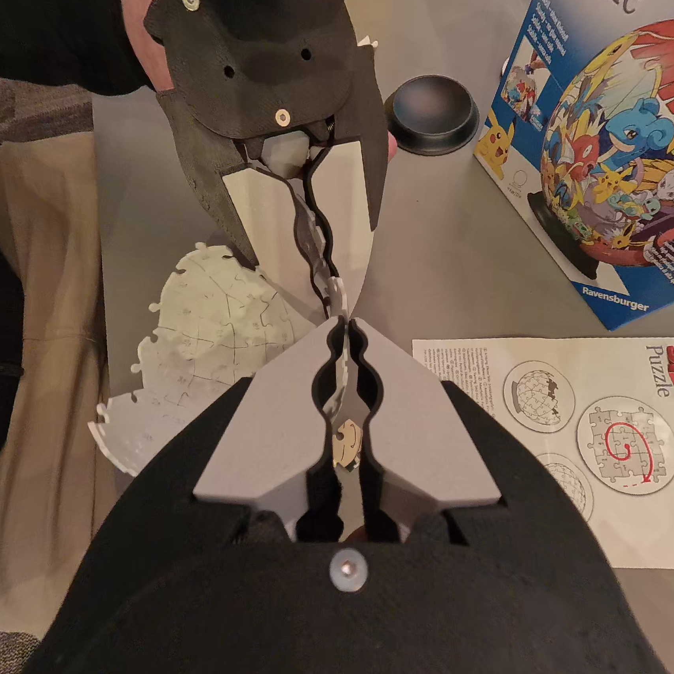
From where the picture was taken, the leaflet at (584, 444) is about 209 millimeters away.
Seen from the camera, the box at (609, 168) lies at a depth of 188 millimeters.
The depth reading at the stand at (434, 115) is 293 millimeters.
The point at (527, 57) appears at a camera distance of 209 millimeters.
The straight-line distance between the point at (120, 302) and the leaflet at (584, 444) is 367 millimeters.
